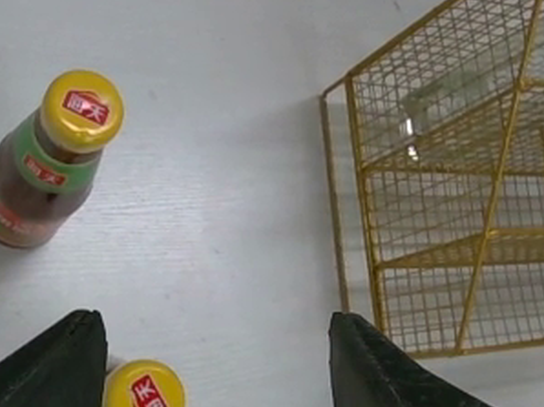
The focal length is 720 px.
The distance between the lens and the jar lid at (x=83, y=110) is twenty-nine centimetres.
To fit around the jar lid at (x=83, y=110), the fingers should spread three centimetres.
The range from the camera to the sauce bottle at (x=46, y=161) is thirty-two centimetres.
